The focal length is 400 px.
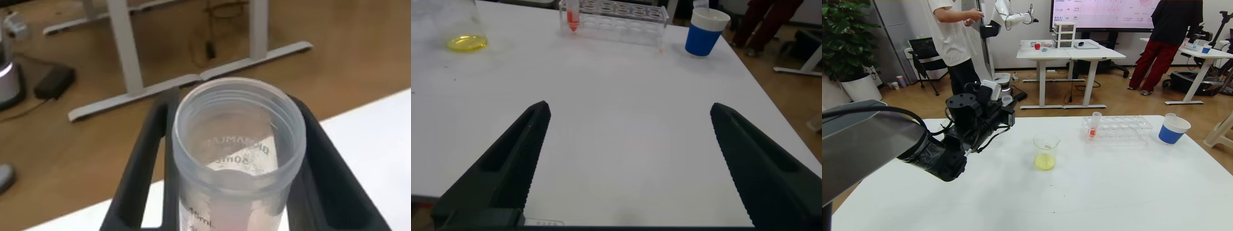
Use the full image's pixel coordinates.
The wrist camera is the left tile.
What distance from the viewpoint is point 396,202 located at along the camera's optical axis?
1.098 feet

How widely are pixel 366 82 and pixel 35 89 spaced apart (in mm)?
1449

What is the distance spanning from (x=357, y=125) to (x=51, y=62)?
192.7cm

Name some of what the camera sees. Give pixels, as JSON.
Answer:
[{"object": "red tube", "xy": [231, 191]}]

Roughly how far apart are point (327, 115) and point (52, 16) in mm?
1913

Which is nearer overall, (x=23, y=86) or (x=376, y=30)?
(x=23, y=86)

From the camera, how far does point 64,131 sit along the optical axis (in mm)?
1589

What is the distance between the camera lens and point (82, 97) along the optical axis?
1.781 m

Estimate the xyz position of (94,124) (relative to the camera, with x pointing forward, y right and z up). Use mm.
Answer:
(1613, -453, -35)

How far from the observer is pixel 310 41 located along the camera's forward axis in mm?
2035

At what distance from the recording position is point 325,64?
6.078 ft

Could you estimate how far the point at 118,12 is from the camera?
1.479 m

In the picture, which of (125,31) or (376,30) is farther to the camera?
(376,30)

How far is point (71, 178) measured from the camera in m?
1.378

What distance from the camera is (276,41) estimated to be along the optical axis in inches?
81.11

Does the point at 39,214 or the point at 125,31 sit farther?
the point at 125,31

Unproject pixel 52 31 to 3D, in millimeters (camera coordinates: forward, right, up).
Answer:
(2356, -914, 500)

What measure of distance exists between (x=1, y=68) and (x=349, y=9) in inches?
73.10
